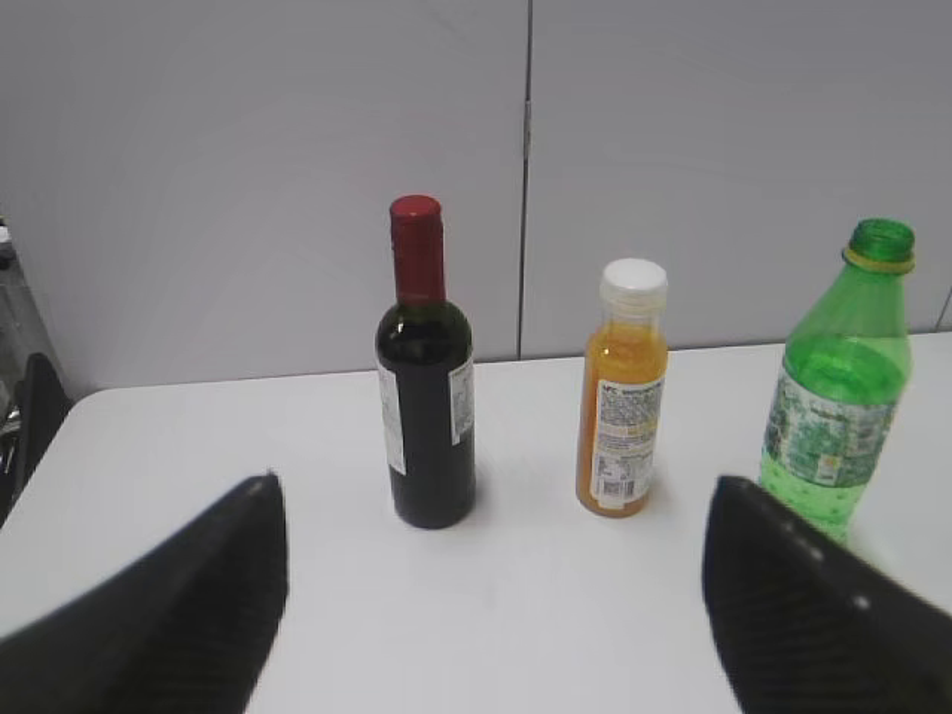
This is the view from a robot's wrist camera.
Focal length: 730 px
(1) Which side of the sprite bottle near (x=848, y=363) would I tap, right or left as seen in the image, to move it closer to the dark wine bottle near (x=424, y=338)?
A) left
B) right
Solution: B)
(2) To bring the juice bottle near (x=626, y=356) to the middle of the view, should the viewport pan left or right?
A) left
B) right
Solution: B)
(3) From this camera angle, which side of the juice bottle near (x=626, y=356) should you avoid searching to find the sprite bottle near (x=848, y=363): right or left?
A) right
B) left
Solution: B)
